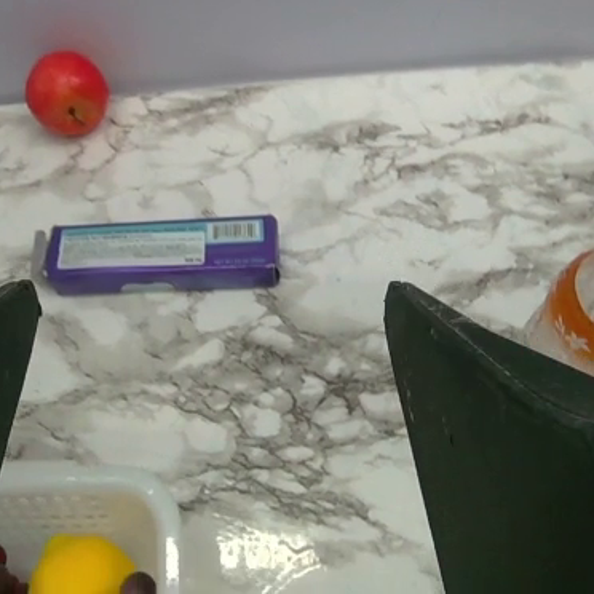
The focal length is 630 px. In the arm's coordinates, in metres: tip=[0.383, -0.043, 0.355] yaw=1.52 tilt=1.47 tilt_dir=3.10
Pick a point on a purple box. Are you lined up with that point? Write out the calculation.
Purple box: pixel (192, 254)
Where the gripper would land, going straight down: (260, 521)
Gap right in the image ≈ -0.048 m
Gap up in the image ≈ 0.190 m
Image right, in the arm's axes = (cos(yaw), sin(yaw)) = (cos(1.52), sin(1.52)) = (0.051, 0.999)
Image up, in the arm's axes = (-sin(yaw), cos(yaw)) = (-0.999, 0.051)
Move = gap right · image right + gap up · image up = -0.048 · (0.051, 0.999) + 0.190 · (-0.999, 0.051) = (-0.192, -0.038) m
New position = tip + move = (0.383, -0.043) + (-0.192, -0.038) = (0.191, -0.081) m
Distance to move = √((-0.192)² + (-0.038)²) = 0.196 m
Lined up (within 0.02 m)? 0.196 ≥ 0.02, so no
